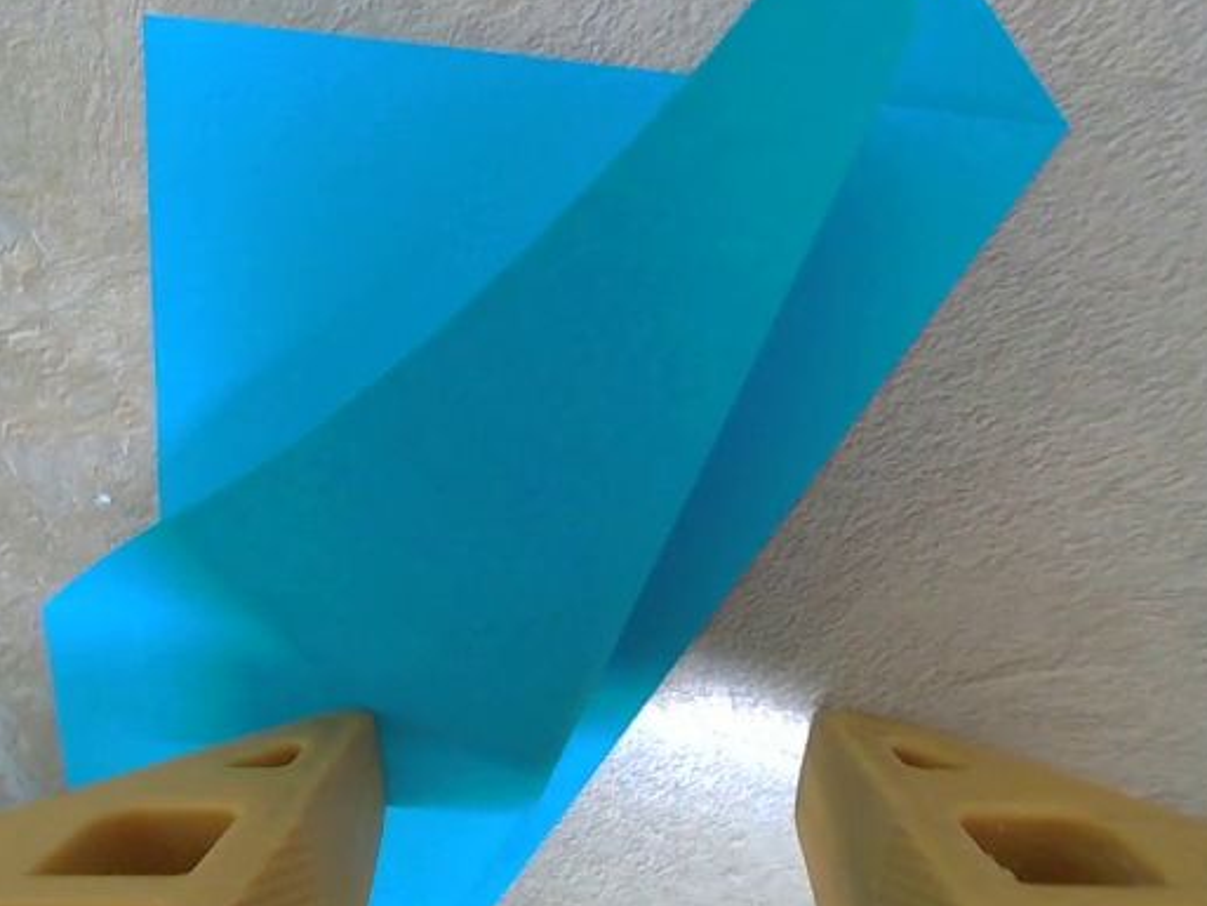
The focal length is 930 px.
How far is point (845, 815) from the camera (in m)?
0.084
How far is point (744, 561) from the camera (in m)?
0.088
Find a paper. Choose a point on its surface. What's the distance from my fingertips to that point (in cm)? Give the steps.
Where the fingertips would meet: pixel (601, 752), depth ≈ 9.4 cm
Paper: pixel (523, 330), depth ≈ 8.2 cm
Forward = object depth - fingertip depth = 8.2 - 9.4 = -1.2 cm
Right of the fingertips ≈ -0.7 cm
Down from the fingertips ≈ -4.2 cm
Distance = √(forward² + right² + down²) = √((-1.2)² + (-0.7)² + (-4.2)²) = 4.4 cm
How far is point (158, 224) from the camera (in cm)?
9.5
